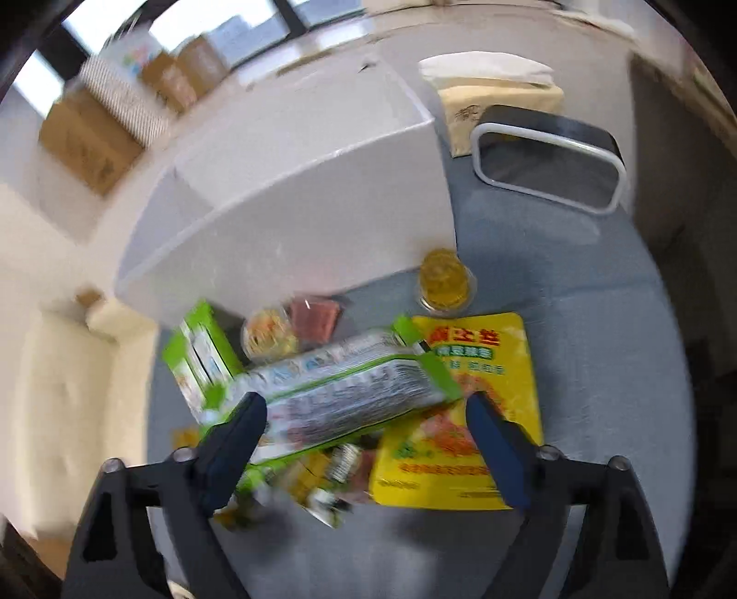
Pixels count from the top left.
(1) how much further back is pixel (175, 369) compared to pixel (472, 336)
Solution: 1.5 inches
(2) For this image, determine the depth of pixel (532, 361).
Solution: 5.8 inches
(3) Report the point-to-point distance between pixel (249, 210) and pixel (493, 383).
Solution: 5.9 inches
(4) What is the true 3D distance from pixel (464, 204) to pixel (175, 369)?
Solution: 10.8 inches
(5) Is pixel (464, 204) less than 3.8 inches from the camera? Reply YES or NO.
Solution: NO
